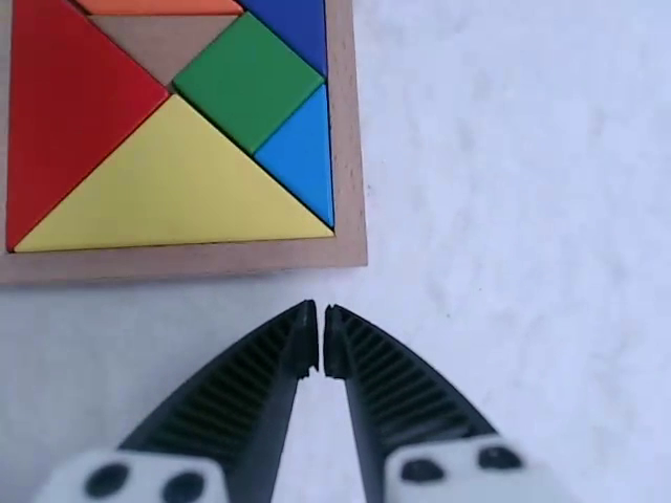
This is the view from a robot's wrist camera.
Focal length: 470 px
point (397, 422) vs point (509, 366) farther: point (509, 366)
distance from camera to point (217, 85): 15 cm
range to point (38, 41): 15 cm
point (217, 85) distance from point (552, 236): 12 cm
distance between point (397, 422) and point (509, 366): 9 cm
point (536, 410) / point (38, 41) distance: 20 cm
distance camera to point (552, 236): 17 cm
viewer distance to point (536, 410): 16 cm
